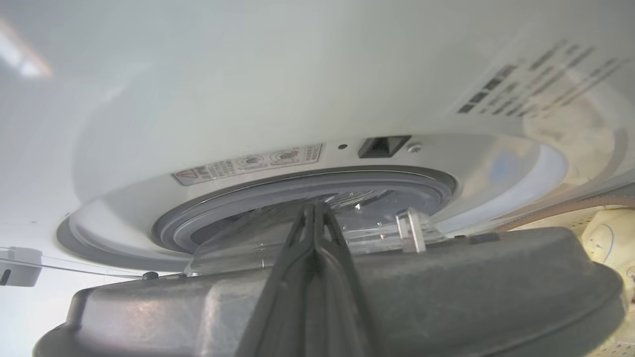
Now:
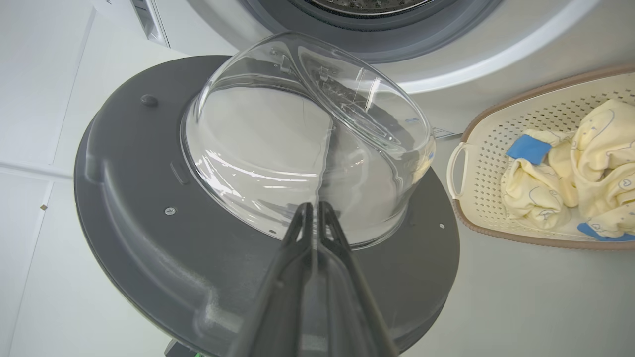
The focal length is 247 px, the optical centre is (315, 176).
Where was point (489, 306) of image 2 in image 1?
out of view
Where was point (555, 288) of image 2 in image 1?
out of view
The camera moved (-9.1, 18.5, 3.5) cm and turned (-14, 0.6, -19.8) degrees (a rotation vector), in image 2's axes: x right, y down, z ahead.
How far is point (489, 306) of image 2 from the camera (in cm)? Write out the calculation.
Match in image 1: out of view, so can't triangulate
Depth: about 49.7 cm
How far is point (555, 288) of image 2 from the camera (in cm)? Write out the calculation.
Match in image 1: out of view, so can't triangulate
Depth: about 40.3 cm
